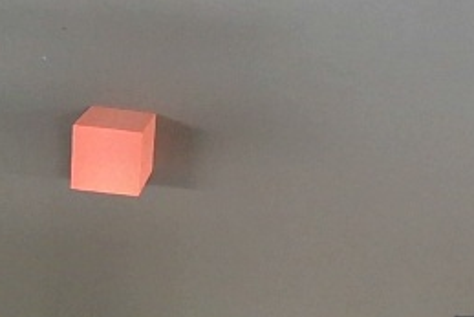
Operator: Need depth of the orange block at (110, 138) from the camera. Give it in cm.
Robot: roughly 62.2 cm
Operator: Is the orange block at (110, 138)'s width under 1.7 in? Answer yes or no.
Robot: no
